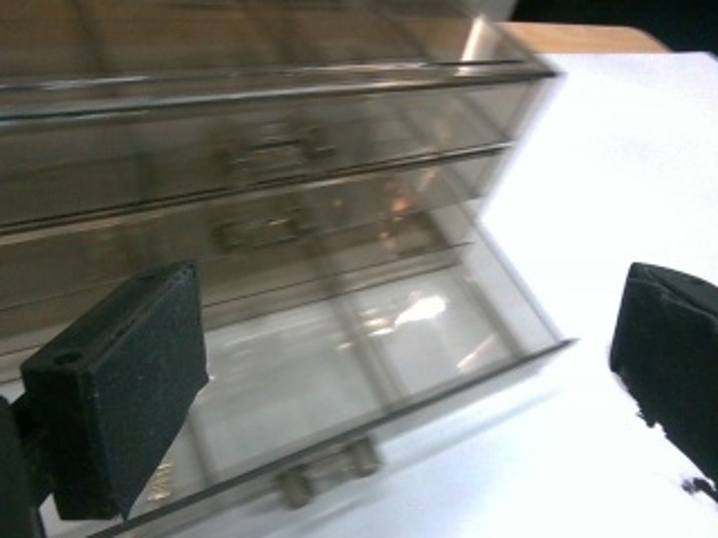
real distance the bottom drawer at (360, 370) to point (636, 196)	26 centimeters.
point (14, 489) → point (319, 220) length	14 centimeters.
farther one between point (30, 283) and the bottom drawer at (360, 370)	The bottom drawer at (360, 370).
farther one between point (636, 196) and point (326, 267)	Point (636, 196).
